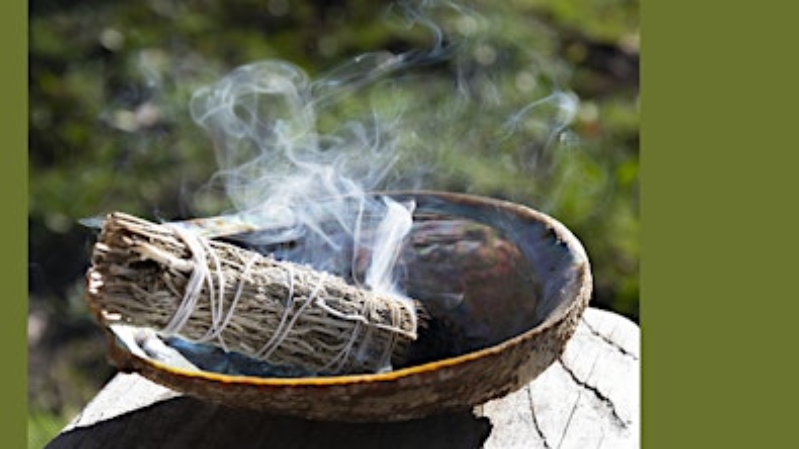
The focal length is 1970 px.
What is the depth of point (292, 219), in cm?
67.2
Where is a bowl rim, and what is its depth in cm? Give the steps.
Position in the image: (409, 369)
Opposite edges: (122, 365), (587, 263)
Apparent size = √((587 − 122)² + (365 − 263)²) = 476 px
Actual size ≈ 14.6 cm
Distance from the camera = focal length × actual size ÷ apparent size = 1970 × 14.6 ÷ 476 = 60.4 cm
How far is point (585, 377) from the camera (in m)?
0.660
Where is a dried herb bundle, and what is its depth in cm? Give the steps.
Position in the image: (243, 302)
Opposite edges: (94, 261), (409, 342)
Apparent size = √((409 − 94)² + (342 − 261)²) = 325 px
Actual size ≈ 9.9 cm
Distance from the camera = focal length × actual size ÷ apparent size = 1970 × 9.9 ÷ 325 = 60.0 cm
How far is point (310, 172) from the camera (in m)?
0.706
